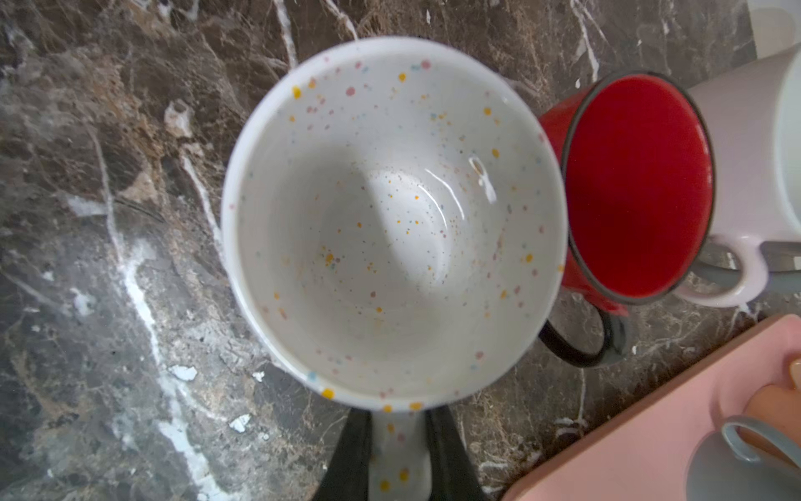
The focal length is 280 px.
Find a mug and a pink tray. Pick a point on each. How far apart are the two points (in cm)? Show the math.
Mug: at (396, 211), depth ≈ 12.6 cm
Pink tray: at (630, 461), depth ≈ 23.6 cm
Offset across the image ≈ 26.9 cm
Depth offset = 23.6 - 12.6 = 11.0 cm
Straight-line distance = √(offset across the image² + depth offset²) = √(26.9² + 11.0²) = 29.1 cm
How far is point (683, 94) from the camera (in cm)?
11.8
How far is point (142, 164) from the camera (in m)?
0.136
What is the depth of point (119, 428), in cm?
13.7
